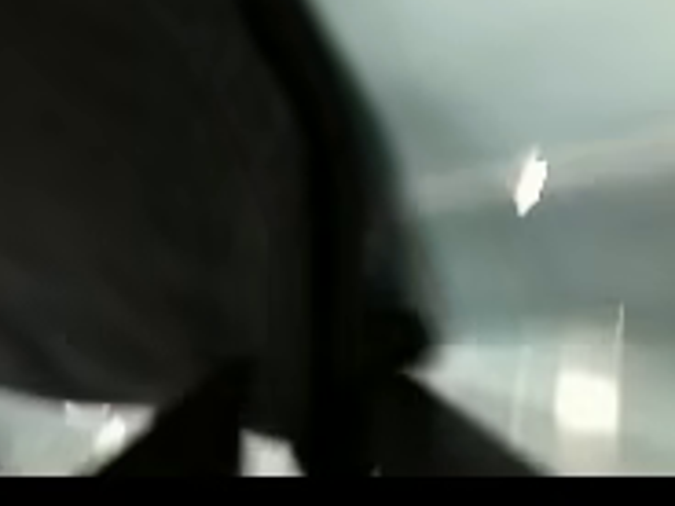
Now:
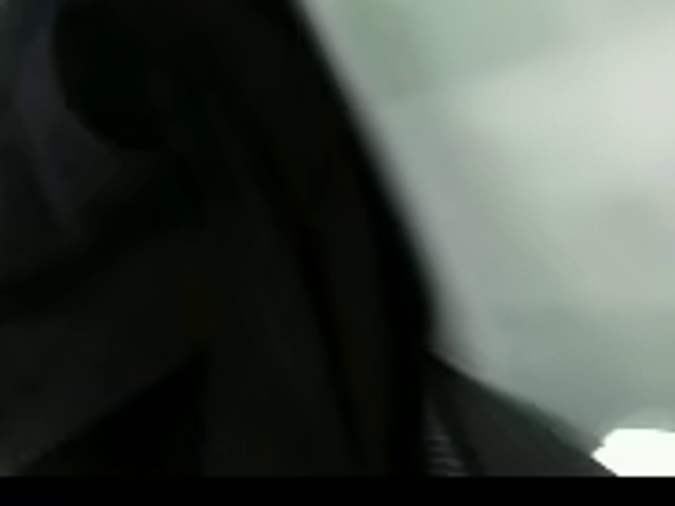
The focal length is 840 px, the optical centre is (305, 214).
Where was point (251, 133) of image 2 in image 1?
out of view
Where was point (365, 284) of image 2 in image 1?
out of view
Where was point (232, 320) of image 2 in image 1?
out of view
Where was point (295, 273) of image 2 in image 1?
out of view
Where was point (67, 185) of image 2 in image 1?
out of view
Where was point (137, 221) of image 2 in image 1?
out of view
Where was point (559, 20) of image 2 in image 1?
out of view
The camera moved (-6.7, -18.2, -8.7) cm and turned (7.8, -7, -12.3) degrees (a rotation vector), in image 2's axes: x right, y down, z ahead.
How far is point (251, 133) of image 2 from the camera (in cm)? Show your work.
In image 1: out of view, so can't triangulate
Depth ≈ 17.7 cm
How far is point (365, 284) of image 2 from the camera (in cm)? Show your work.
In image 1: out of view, so can't triangulate
Depth ≈ 17.3 cm
